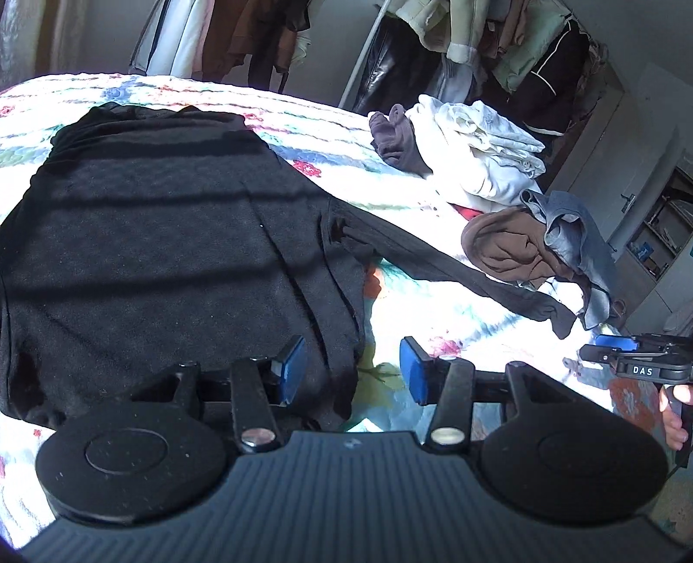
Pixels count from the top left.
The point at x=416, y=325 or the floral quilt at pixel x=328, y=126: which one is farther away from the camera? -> floral quilt at pixel x=328, y=126
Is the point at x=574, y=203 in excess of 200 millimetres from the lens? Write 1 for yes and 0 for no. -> 1
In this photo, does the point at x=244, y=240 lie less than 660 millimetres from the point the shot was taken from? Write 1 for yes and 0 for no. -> 1
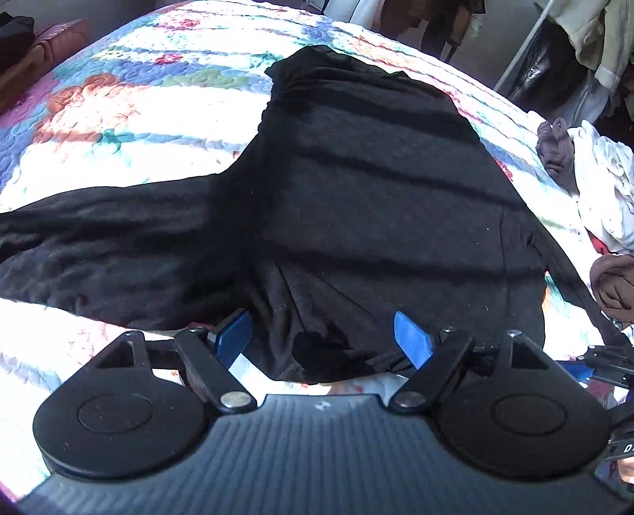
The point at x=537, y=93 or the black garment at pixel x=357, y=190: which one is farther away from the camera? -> point at x=537, y=93
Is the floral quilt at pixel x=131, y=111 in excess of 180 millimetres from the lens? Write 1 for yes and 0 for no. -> 1
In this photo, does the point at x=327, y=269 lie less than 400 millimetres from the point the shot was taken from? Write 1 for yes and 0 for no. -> 1
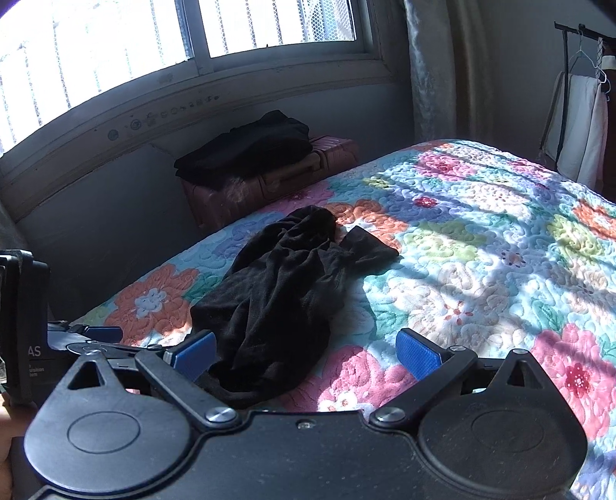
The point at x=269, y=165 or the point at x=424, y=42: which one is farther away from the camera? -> point at x=424, y=42
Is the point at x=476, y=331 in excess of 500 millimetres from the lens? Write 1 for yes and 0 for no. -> 0
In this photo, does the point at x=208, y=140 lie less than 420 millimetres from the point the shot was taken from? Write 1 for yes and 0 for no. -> 0
